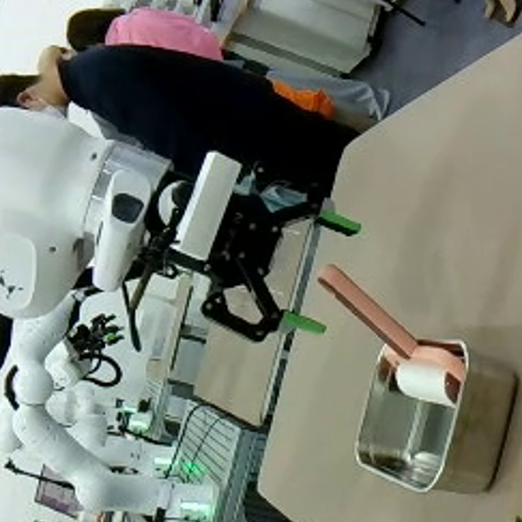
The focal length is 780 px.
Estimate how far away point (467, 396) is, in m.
0.58
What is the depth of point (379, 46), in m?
4.12
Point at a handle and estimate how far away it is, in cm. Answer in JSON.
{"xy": [336, 282], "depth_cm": 65.7}
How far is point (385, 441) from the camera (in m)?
0.76
